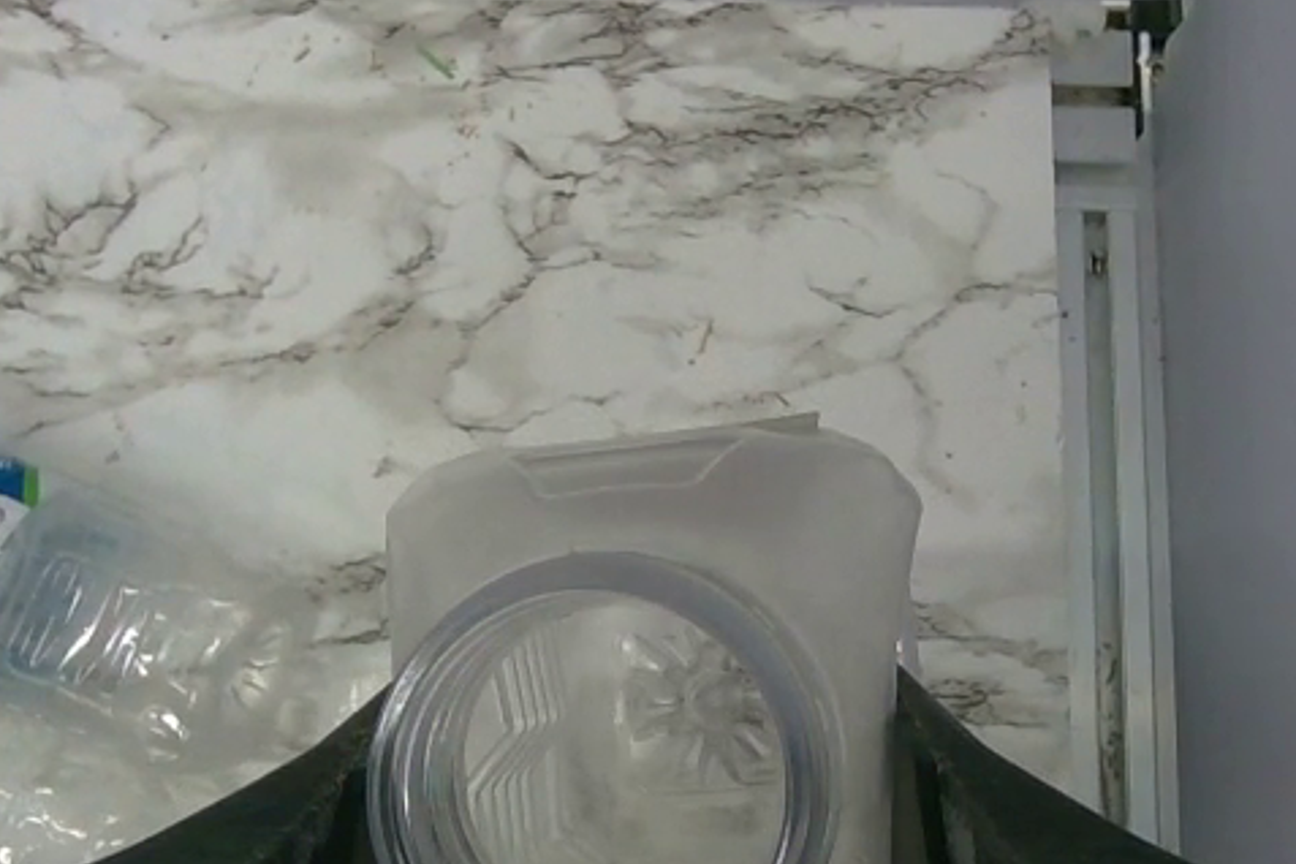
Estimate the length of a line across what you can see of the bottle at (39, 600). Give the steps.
Actual size ≈ 6.0 cm
Edge pixels: (2, 700), (82, 487)
Size in pixels = √((82 − 2)² + (700 − 487)²) = 228 px
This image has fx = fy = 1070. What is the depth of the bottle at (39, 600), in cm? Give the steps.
Distance from the camera = focal length × actual size ÷ size in pixels = 1070 × 6.0 ÷ 228 = 28.2 cm
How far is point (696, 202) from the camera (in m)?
0.360
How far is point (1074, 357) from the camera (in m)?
0.366
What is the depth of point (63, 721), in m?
0.280
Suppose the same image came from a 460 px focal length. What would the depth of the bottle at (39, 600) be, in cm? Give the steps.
Distance from the camera = focal length × actual size ÷ size in pixels = 460 × 6.0 ÷ 228 = 12.1 cm
